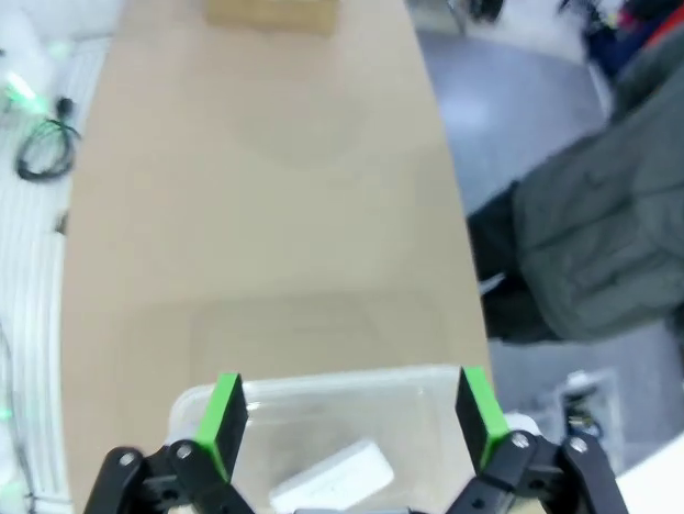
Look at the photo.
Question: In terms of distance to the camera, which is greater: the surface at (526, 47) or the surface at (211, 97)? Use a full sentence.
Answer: As for the surface at (526, 47) and the surface at (211, 97), the farther away is the surface at (526, 47).

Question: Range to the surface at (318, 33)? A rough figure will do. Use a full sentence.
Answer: The surface at (318, 33) appears at a camera distance of 665 millimeters.

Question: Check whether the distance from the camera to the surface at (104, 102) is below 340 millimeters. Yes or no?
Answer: No

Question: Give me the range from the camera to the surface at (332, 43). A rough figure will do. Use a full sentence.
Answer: The depth at the surface at (332, 43) is 662 millimeters.

